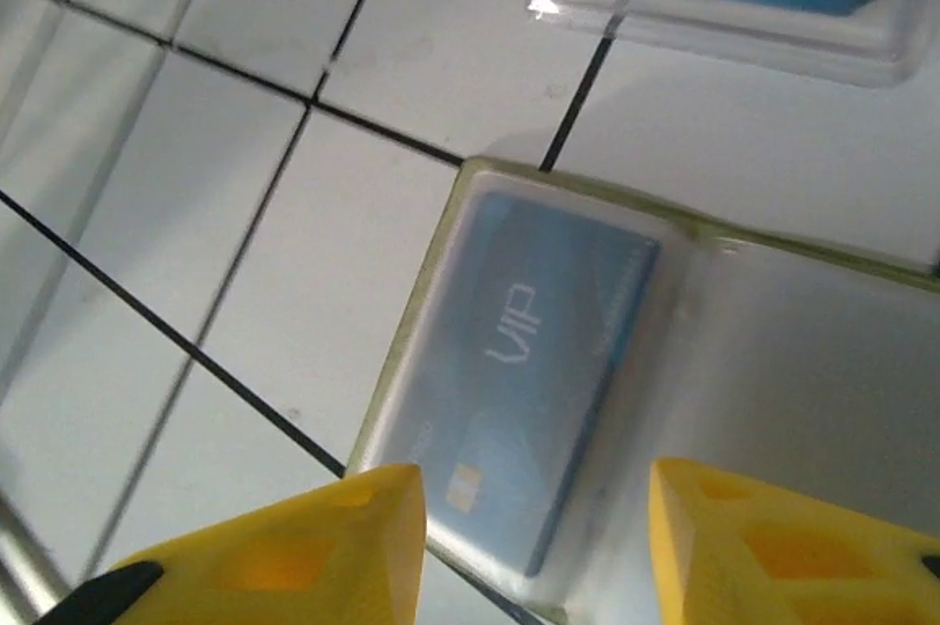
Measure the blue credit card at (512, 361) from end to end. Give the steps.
Real size: about 8.6 cm
Edges: (447, 530), (571, 213)
Size in the image = sqrt((571 - 447)^2 + (530 - 213)^2) = 340 px
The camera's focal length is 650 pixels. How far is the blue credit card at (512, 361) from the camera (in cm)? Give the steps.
Depth = focal length * real size / size in the image = 650 * 8.6 / 340 = 16.4 cm
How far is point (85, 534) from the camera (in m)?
0.236
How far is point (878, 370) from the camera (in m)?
0.132
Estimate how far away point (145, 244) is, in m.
0.256
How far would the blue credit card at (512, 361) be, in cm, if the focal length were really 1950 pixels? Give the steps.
Depth = focal length * real size / size in the image = 1950 * 8.6 / 340 = 49.3 cm
